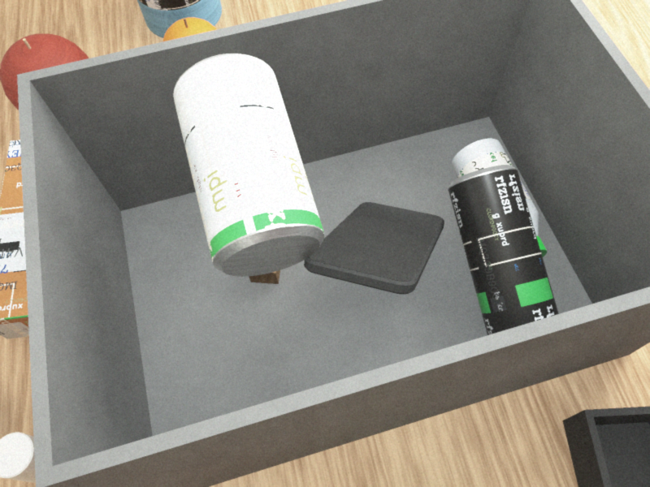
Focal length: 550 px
Q1. Could you estimate how far the surface at x=563, y=325 is from the camera?
A1. ~27.5 centimetres

Q2. Range to the phone at x=379, y=247?
A2. ~36.8 centimetres

Q3. From the camera's point of view, is the can at x=245, y=166 or the surface at x=536, y=213 farther away?
A3. the surface at x=536, y=213

